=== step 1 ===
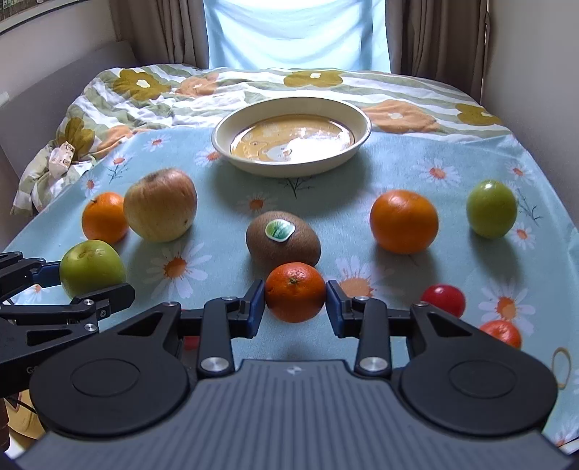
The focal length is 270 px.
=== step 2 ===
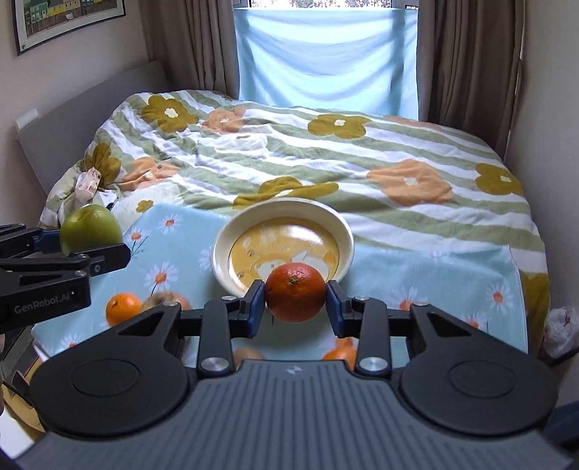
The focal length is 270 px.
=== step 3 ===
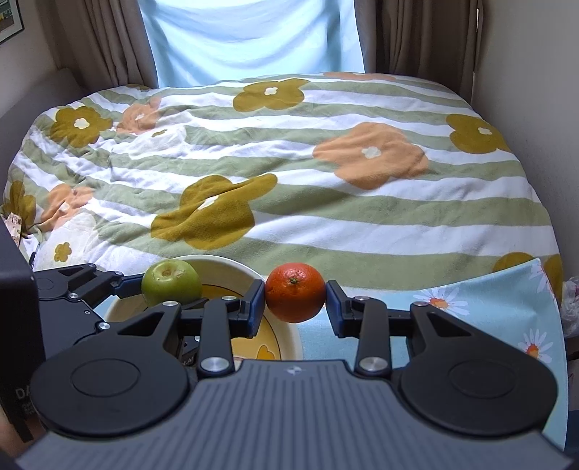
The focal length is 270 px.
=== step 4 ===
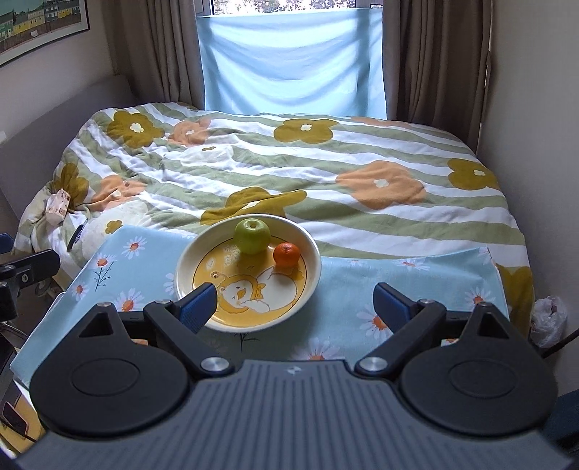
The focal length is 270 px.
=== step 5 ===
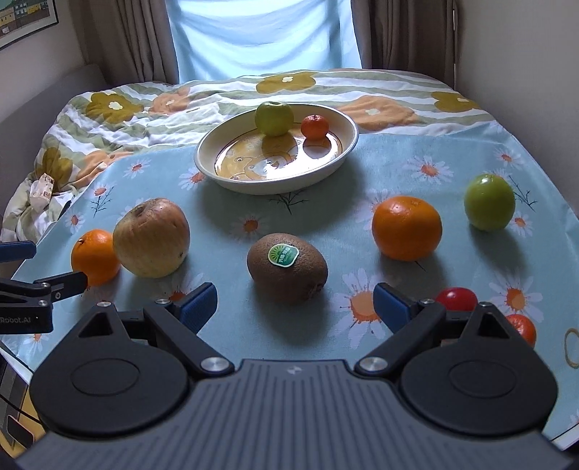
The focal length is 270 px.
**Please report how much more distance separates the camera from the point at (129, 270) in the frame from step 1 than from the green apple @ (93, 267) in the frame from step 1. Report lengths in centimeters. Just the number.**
7.8

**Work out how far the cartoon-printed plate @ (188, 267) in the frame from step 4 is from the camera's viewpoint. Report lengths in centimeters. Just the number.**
36.8

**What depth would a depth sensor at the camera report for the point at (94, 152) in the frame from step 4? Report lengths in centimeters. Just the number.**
98.8

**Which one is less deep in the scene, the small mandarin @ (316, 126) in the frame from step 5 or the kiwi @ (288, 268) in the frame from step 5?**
kiwi

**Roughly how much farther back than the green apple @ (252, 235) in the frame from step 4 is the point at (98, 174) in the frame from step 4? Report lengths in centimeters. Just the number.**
55.8

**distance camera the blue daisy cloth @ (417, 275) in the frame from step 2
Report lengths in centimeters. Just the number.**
35.4

